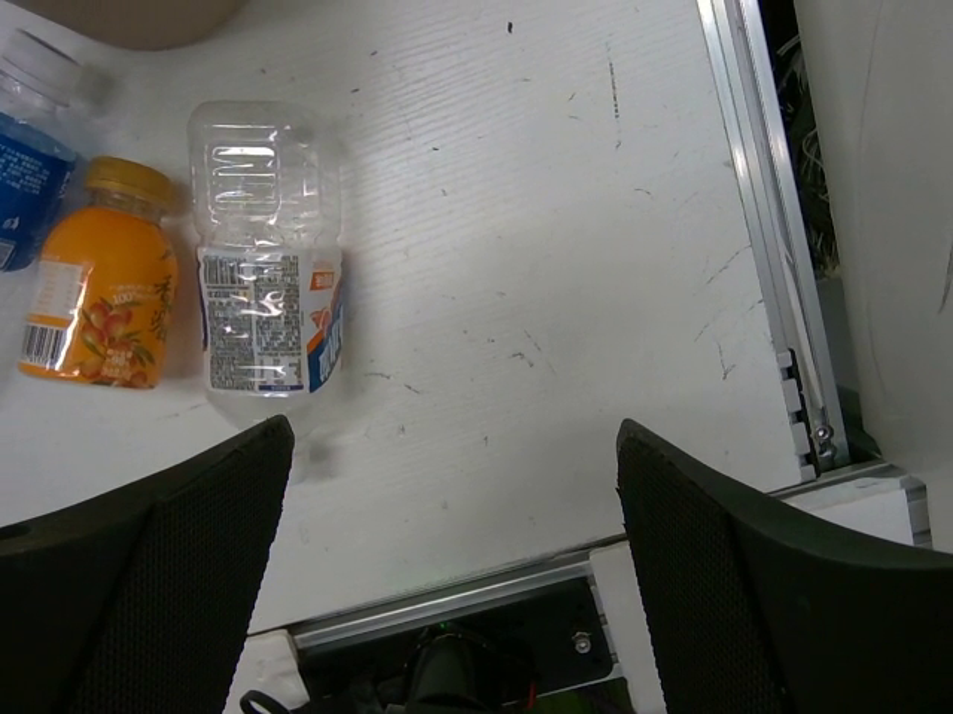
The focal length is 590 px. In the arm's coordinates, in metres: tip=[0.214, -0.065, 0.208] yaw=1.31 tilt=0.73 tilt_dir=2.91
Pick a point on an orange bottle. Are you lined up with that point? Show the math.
Orange bottle: pixel (97, 323)
Spot straight below the gripper: (475, 339)
Gap right in the picture ~ -0.183 m
Gap up in the picture ~ 0.015 m
Picture right, in the arm's axes = (cos(yaw), sin(yaw)) = (cos(1.31), sin(1.31)) = (0.258, 0.966)
Picture up, in the arm's axes = (-sin(yaw), cos(yaw)) = (-0.966, 0.258)
Move = gap right * picture right + gap up * picture up = -0.183 * (0.258, 0.966) + 0.015 * (-0.966, 0.258) = (-0.062, -0.173) m
Target = tip + move = (0.214, -0.065) + (-0.062, -0.173) = (0.152, -0.238) m
Distance to move = sqrt((-0.062)**2 + (-0.173)**2) = 0.184 m
Lined up (within 0.02 m)? 0.184 >= 0.02, so no
